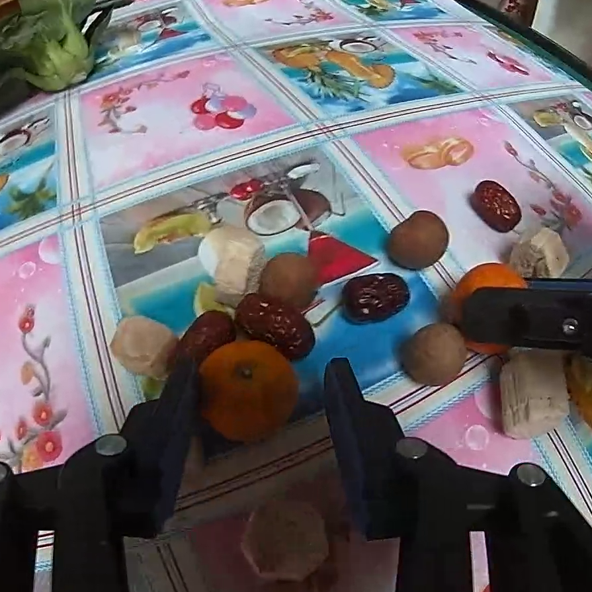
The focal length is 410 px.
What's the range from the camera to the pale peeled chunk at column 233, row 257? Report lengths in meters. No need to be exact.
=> About 0.15 meters
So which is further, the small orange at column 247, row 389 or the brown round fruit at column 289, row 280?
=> The brown round fruit
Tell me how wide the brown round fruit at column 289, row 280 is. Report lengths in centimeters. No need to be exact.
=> About 2 centimeters
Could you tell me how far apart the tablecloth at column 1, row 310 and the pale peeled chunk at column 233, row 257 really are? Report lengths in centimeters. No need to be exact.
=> About 11 centimeters
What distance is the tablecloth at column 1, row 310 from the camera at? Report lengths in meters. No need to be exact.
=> About 0.16 meters
